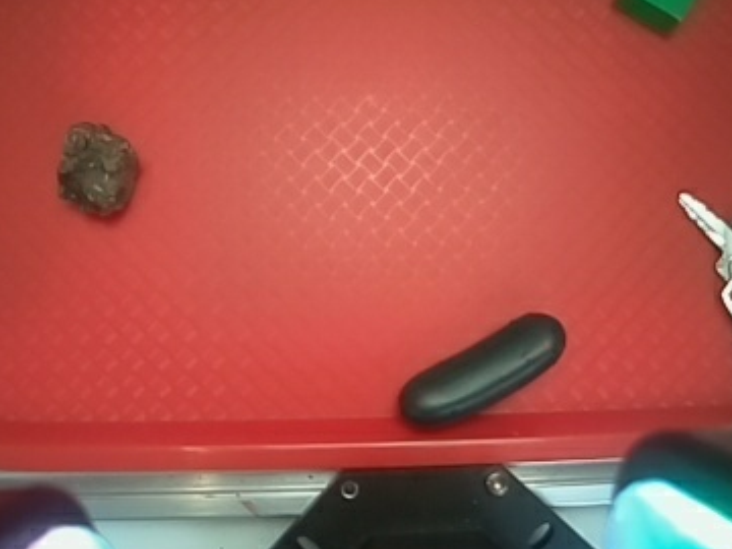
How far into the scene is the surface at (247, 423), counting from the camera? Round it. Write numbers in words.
twenty-nine centimetres
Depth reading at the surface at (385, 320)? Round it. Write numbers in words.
twenty-nine centimetres
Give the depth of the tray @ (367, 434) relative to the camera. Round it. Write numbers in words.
twenty-eight centimetres
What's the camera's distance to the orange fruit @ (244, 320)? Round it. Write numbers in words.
not found
